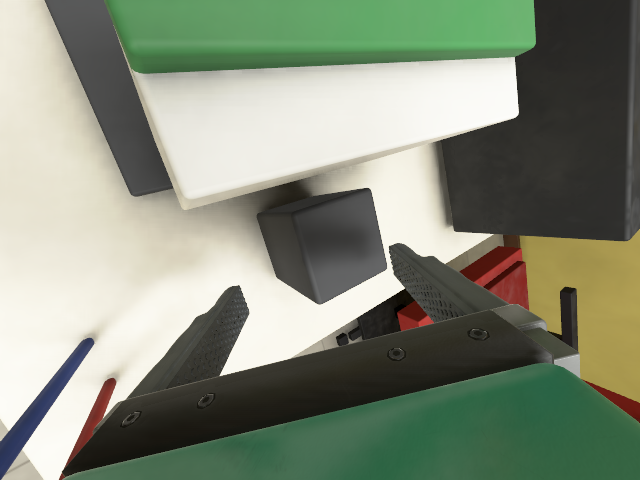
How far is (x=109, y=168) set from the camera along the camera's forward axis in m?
0.201

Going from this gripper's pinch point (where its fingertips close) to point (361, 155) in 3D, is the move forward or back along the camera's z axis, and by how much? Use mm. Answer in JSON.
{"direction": "back", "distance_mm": 69}

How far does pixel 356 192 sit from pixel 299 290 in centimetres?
9.6

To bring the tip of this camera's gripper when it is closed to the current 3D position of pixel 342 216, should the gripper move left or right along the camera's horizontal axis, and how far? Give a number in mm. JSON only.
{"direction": "right", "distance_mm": 19}

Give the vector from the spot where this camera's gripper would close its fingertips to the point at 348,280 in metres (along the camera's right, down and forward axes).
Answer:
(0.025, 0.003, 0.017)

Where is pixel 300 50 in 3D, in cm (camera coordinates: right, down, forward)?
(-0.7, -6.4, 8.4)

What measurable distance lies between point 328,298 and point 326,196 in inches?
3.61

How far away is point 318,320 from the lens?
0.308m

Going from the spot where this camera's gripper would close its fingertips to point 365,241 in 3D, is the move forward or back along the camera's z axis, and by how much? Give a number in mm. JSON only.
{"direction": "forward", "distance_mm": 22}

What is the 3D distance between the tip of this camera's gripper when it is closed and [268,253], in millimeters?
99

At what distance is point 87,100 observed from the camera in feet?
0.627

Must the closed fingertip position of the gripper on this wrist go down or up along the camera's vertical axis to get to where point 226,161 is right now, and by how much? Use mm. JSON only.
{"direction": "up", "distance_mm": 56}

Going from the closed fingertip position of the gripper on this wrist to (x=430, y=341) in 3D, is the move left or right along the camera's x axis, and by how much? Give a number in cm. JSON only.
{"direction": "right", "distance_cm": 3.0}

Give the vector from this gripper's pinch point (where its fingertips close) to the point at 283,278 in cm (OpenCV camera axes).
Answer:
(-3.4, 0.9, 6.5)

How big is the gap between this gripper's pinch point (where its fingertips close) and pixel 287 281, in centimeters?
6.4

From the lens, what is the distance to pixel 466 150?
33.8 cm

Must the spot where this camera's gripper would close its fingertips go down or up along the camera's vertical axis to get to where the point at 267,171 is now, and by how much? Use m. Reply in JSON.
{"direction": "up", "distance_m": 0.055}

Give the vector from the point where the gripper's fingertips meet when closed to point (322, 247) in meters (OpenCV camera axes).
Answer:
(0.004, -0.024, 0.003)

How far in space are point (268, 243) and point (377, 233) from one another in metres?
0.108

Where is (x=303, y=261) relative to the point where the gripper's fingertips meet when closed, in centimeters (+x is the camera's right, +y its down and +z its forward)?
(-1.0, -1.4, 0.1)
